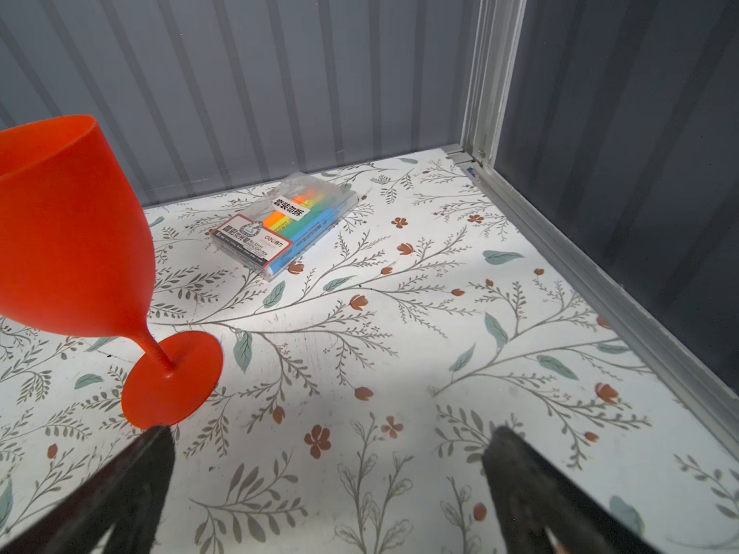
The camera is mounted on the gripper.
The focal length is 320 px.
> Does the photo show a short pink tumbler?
no
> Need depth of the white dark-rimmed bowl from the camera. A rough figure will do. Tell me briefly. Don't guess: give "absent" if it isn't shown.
absent
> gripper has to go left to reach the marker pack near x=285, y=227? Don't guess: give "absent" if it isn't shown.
yes
